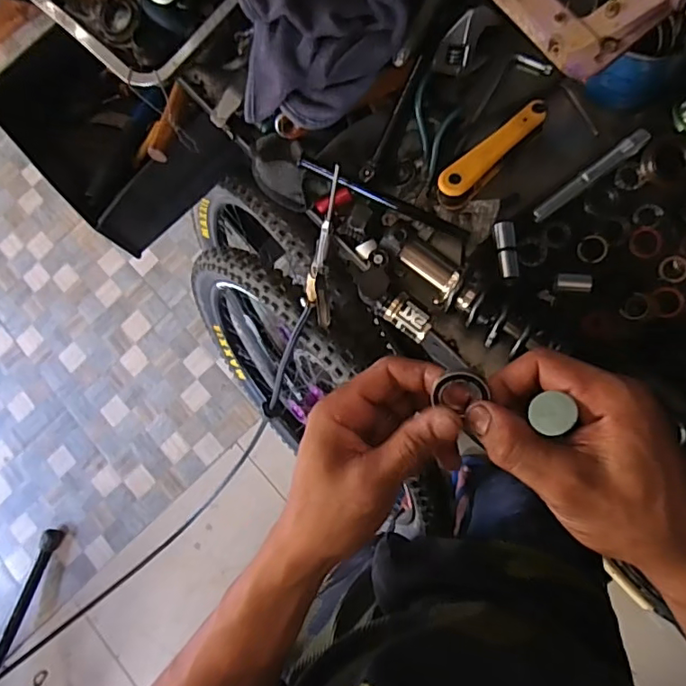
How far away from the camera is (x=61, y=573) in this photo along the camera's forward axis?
144.0 cm

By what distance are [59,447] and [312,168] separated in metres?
1.296

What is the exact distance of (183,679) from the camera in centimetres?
33.9

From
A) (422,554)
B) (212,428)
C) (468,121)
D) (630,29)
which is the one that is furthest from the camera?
(212,428)

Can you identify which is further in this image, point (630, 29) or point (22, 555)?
point (22, 555)

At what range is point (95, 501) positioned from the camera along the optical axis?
1.465 m

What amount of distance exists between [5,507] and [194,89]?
137.3 centimetres

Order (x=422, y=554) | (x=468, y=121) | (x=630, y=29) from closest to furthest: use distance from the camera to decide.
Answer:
(x=630, y=29), (x=422, y=554), (x=468, y=121)

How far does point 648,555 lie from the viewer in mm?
252

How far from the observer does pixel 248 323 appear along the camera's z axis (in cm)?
136.2

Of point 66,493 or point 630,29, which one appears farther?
point 66,493

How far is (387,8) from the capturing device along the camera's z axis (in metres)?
0.470

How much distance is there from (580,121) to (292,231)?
41.0 centimetres

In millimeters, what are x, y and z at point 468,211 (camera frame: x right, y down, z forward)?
(126, -132, 540)

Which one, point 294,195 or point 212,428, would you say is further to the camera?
point 212,428

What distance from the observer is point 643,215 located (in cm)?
52.2

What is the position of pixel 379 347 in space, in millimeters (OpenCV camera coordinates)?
(55, 8, 806)

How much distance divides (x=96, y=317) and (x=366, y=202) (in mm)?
1236

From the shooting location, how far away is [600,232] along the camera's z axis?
0.524 m

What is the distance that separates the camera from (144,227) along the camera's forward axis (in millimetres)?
834

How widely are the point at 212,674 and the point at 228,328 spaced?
95.0 centimetres

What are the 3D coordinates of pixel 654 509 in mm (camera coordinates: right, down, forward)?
(144, 76, 246)

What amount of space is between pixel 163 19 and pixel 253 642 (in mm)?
570
